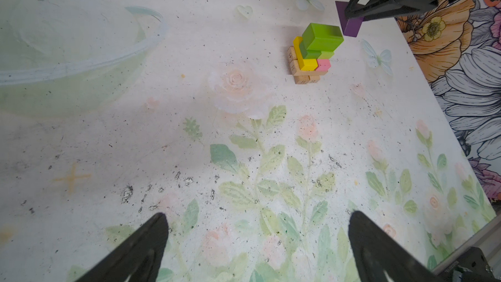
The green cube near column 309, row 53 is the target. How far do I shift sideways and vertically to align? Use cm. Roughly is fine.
9 centimetres to the right; 3 centimetres up

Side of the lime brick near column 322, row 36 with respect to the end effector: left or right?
Right

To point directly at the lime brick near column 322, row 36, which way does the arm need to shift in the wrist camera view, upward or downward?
Up

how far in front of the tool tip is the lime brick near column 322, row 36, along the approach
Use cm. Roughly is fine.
27 centimetres

